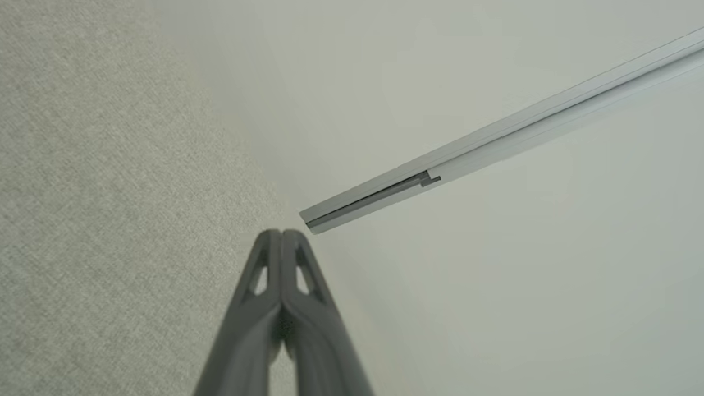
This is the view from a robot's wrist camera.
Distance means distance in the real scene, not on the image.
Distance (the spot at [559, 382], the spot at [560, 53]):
29 inches
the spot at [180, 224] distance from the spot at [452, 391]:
38 inches
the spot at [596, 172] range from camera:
29 inches
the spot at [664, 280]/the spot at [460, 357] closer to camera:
The spot at [664, 280]
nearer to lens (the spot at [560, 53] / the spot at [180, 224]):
The spot at [180, 224]
